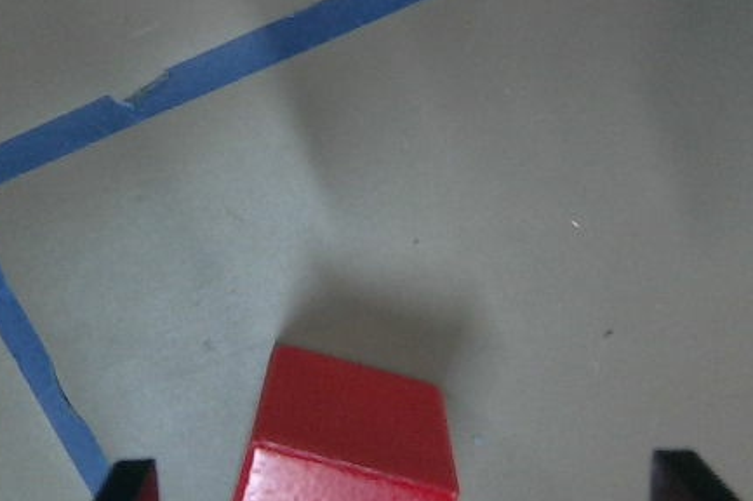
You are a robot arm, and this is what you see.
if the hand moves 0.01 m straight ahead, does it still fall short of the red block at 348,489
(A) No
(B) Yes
B
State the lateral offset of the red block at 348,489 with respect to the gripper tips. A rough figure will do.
left: 0.01 m
